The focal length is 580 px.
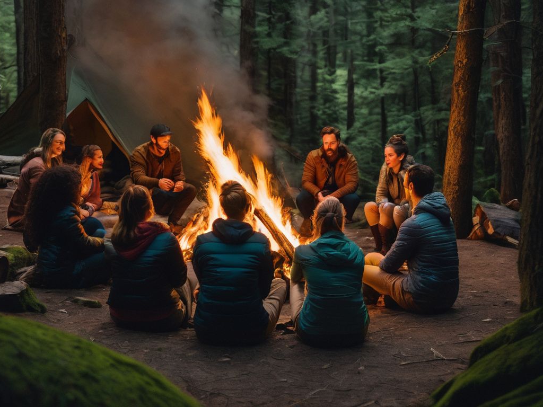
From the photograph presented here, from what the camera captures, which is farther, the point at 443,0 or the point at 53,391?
the point at 443,0

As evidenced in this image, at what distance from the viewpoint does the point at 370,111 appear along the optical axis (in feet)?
79.4

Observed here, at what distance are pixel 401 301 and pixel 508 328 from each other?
2.12m

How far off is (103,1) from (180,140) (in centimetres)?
299

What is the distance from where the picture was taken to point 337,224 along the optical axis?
4372 millimetres

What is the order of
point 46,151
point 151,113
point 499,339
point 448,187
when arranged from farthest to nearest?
point 151,113, point 448,187, point 46,151, point 499,339

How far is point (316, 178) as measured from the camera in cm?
817

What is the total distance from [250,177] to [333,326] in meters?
5.23

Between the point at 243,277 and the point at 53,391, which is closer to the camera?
the point at 53,391

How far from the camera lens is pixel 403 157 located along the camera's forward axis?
7228 millimetres

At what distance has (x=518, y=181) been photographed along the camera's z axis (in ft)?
39.0

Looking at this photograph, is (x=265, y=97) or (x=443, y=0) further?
(x=443, y=0)

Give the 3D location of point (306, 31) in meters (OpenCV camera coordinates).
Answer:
(1.69, -8.26, 27.69)

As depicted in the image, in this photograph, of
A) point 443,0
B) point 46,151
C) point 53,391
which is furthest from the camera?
point 443,0

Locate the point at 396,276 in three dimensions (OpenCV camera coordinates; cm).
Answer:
(114, 67, 529)

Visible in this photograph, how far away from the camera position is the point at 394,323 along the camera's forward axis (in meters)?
4.95

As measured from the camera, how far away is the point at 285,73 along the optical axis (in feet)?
48.0

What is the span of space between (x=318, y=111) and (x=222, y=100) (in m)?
10.7

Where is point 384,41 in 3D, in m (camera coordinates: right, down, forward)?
(4.07, -5.83, 20.88)

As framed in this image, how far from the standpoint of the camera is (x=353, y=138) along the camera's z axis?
71.4ft

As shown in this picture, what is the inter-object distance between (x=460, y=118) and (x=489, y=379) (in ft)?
22.1

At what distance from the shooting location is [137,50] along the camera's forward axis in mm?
11077

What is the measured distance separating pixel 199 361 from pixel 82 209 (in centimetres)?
376
